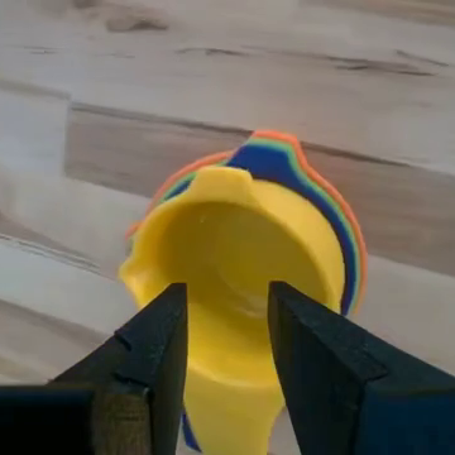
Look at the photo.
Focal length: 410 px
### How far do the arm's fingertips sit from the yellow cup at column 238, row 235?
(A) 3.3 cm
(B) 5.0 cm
B

